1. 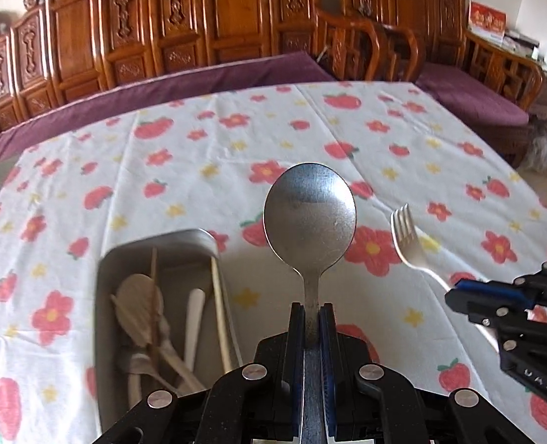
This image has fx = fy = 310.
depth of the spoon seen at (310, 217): 139 mm.
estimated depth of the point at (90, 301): 292 mm.
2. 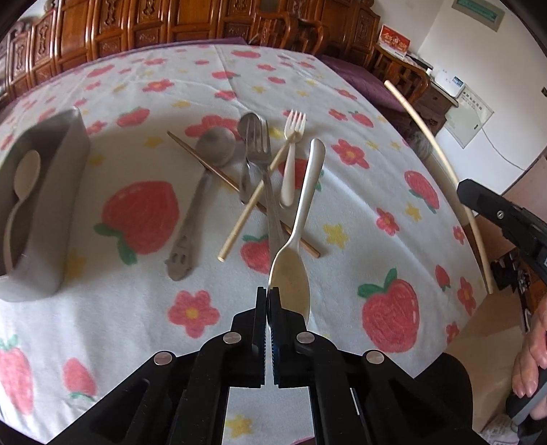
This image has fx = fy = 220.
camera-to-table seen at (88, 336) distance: 106 mm.
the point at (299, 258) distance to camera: 146 mm.
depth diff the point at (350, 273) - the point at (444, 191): -1142 mm.
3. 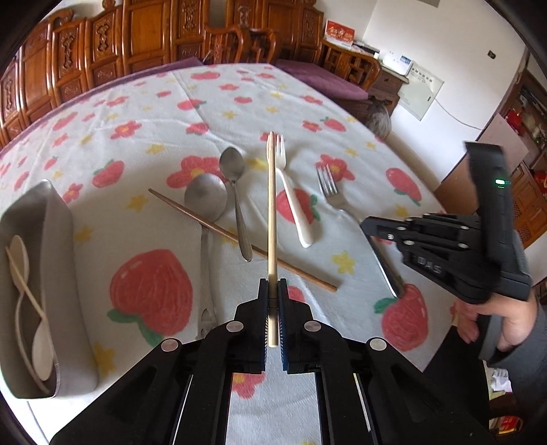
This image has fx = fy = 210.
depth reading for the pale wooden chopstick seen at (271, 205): 155 mm.
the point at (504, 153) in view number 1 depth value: 983 mm.
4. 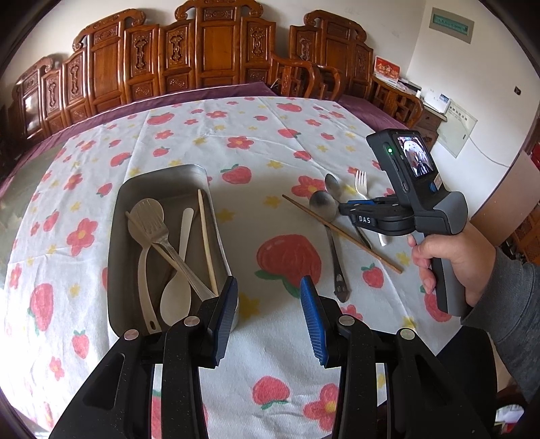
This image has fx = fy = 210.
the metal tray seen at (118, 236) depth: 193 mm.
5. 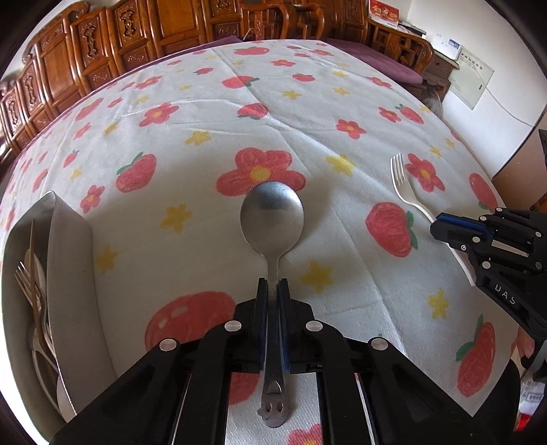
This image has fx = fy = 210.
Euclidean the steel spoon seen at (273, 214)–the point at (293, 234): 20 mm.
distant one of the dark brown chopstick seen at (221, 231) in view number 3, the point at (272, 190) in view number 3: The dark brown chopstick seen at (221, 231) in view number 3.
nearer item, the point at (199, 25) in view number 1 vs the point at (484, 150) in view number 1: The point at (484, 150) in view number 1.
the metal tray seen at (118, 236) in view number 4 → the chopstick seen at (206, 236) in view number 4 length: 108 mm.
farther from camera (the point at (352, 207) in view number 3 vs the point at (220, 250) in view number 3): The point at (352, 207) in view number 3.
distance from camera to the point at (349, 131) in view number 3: 354 mm.
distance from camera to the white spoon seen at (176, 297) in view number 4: 188 mm.
